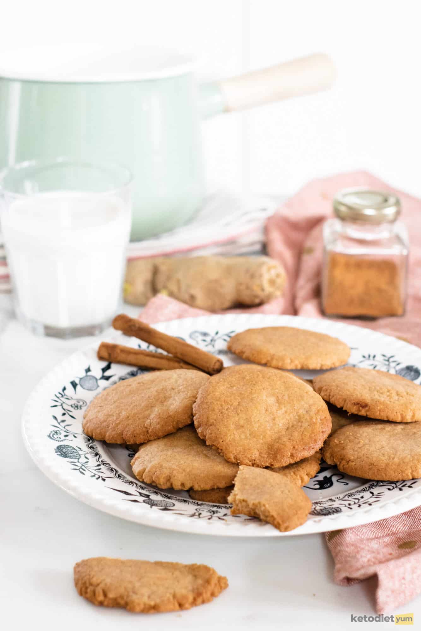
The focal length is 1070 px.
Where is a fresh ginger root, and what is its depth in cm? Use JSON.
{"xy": [205, 280], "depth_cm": 73.0}
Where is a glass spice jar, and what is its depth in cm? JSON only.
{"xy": [364, 256], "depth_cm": 71.3}
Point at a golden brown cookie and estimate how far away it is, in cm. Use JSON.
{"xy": [145, 584], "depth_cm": 49.0}
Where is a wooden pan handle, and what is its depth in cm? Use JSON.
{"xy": [278, 82], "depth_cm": 79.7}
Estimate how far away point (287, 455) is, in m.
0.521
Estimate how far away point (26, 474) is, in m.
0.573
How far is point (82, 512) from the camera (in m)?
0.543
